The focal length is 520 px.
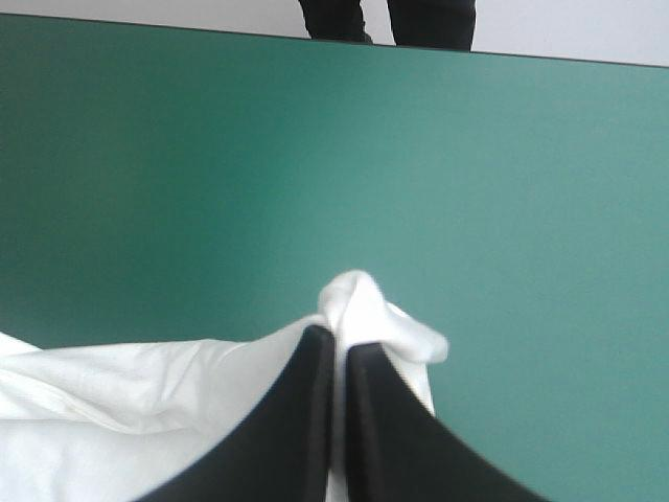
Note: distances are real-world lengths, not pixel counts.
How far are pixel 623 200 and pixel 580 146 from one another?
4.6 centimetres

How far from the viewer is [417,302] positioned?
327 mm

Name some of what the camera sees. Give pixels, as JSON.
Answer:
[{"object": "T-shirt", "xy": [366, 303]}]

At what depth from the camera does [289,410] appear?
82 mm

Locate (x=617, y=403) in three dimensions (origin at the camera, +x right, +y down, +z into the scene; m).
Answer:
(0.161, 0.100, 0.296)

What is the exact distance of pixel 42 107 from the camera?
0.41m

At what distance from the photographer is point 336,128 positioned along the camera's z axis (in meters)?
0.38

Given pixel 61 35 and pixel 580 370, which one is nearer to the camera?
pixel 580 370

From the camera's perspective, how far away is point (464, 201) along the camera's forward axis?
0.35 meters

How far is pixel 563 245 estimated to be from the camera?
0.33 m

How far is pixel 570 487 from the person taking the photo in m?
0.28

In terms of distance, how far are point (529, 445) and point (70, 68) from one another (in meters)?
0.43

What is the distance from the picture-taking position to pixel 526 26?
1129 mm

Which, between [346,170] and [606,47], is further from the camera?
[606,47]

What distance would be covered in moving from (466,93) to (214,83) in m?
0.19

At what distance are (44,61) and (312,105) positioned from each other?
0.23 meters

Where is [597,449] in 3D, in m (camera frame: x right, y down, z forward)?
(0.146, 0.123, 0.288)

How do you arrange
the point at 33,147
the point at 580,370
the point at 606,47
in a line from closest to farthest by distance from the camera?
the point at 580,370, the point at 33,147, the point at 606,47
